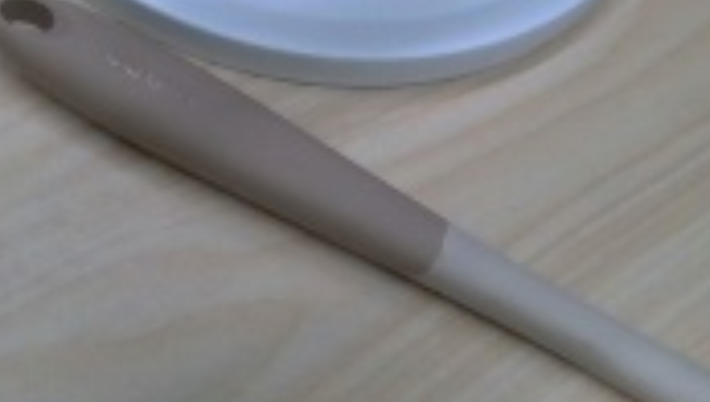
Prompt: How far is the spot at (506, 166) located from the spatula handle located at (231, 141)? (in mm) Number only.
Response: 73

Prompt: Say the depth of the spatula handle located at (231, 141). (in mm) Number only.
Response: 197

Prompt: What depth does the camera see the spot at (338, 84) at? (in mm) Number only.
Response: 225

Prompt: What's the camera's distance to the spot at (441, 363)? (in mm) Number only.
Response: 202

